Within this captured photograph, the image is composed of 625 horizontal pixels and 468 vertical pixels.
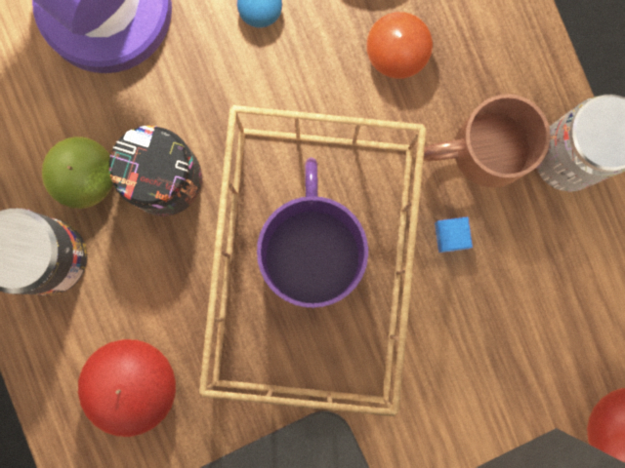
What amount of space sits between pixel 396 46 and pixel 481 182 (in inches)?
5.49

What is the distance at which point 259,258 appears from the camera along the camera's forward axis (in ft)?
2.839

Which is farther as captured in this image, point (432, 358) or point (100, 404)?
point (432, 358)

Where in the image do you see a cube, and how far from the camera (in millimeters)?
(453,234), 951 millimeters

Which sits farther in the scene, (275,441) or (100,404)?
(275,441)

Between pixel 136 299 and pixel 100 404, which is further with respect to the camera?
pixel 136 299

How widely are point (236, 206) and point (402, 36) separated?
204mm

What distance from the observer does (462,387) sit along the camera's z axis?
3.179 feet

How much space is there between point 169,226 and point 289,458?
0.745 feet

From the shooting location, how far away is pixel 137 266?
0.975 metres

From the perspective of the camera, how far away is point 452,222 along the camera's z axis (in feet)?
3.121

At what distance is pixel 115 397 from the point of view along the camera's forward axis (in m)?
0.894

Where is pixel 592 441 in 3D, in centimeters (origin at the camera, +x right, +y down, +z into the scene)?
(23.2, 17.2, 92.5)

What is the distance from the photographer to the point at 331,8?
3.248ft

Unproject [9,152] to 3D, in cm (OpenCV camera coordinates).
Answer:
(-26.7, -7.2, 98.2)

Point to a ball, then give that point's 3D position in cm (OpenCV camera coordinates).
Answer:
[399,45], at (7.3, -15.8, 93.1)

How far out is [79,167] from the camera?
92.5 centimetres

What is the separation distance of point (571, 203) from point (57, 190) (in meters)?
0.444

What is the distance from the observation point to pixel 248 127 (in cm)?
98.3
